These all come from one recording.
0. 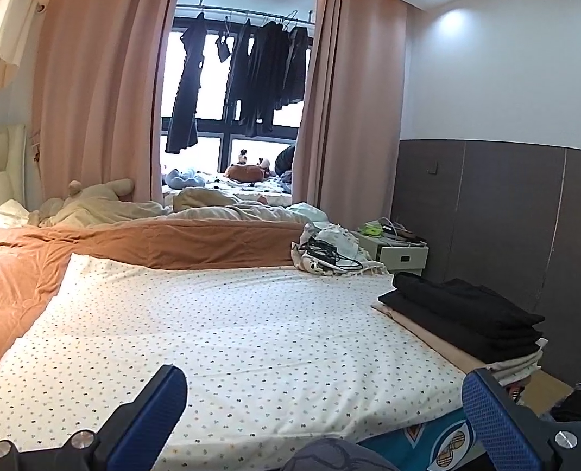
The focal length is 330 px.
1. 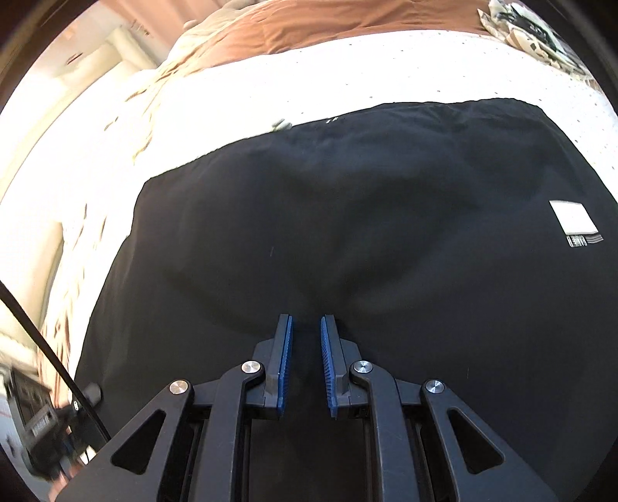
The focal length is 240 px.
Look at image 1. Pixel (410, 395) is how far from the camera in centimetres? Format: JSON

{"value_cm": 6.4}

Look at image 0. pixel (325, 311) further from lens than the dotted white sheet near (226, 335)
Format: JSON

{"value": true}

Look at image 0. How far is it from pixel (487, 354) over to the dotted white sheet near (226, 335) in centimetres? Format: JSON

{"value_cm": 54.1}

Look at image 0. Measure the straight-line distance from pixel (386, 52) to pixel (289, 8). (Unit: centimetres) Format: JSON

{"value_cm": 85.4}

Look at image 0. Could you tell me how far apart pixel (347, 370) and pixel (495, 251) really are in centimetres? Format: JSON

{"value_cm": 145.9}

